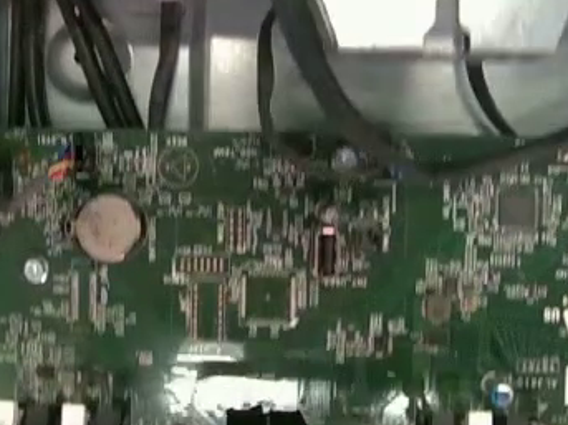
[request] Find the distance between the circuit board at <262, 230> and the camera. Report lengths in inches. No need to be exact.
[reply] 8
[request] Tell me the distance from the viewpoint to the spot at pixel <457, 348>. Report lengths in inches. No need to be exact.
[reply] 8
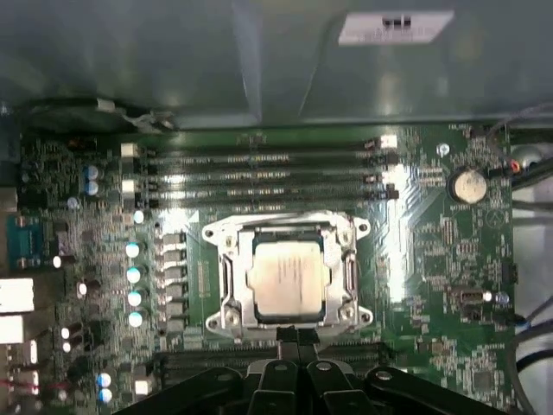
[request] Find the distance between the green motherboard at <433, 284> and the camera. Report lengths in inches. No need to be exact.
[reply] 9
[request] Tell me the distance from the viewpoint to the cpu at <287, 277>. Report lengths in inches. No need to be exact.
[reply] 8
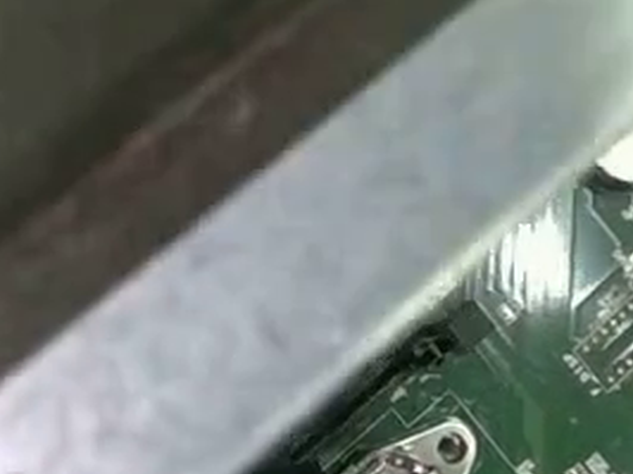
[request] Find the distance between the grey metal case wall at <167, 82> and the camera. Report lengths in inches. No need to be exact.
[reply] 1
[request] Tell me the distance from the viewpoint to the spot at pixel <358, 427>. Report lengths in inches. No need to be exact.
[reply] 7
